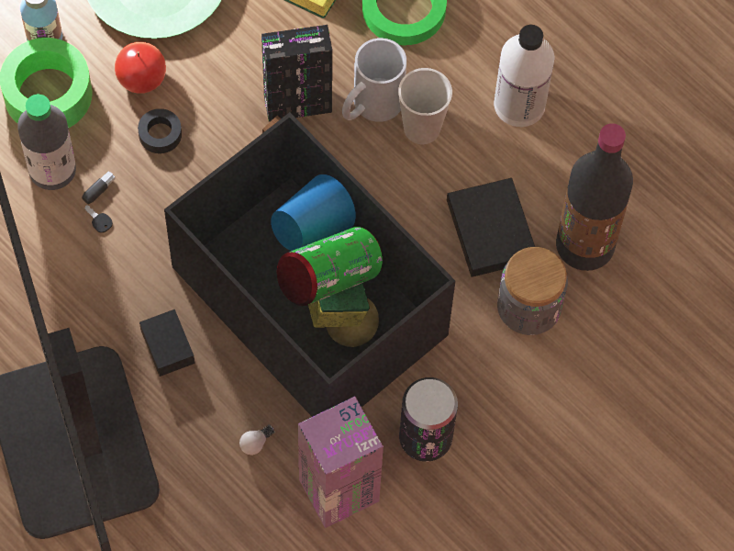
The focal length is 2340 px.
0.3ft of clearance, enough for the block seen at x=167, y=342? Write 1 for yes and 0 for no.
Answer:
1
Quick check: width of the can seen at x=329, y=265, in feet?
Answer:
0.2
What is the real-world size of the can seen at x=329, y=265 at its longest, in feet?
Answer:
0.4
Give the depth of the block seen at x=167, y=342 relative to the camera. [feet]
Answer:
9.5
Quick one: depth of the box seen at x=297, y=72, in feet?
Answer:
9.7
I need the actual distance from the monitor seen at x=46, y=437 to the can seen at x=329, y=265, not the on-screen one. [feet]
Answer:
1.4
